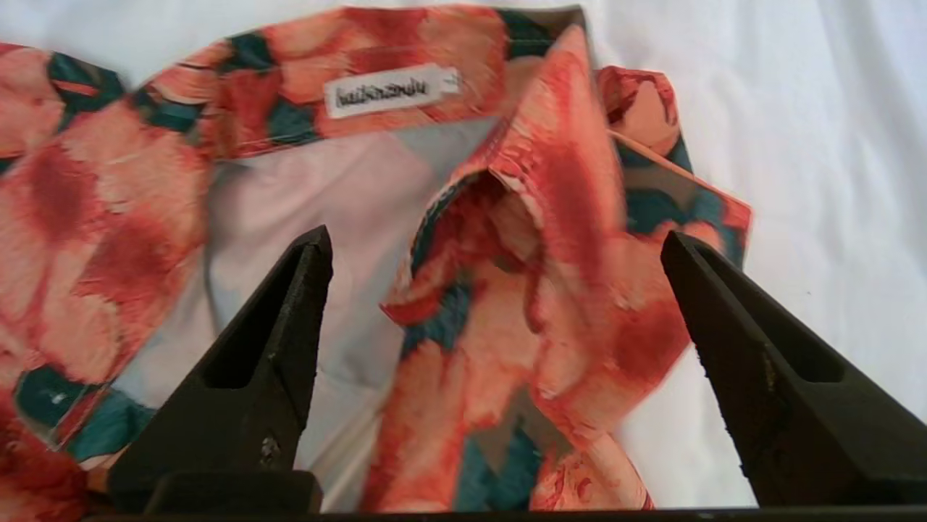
How much length does the neck label near (384,90) have? Roughly is fine. Reply in plain English.
Answer:
Looks like 6 cm.
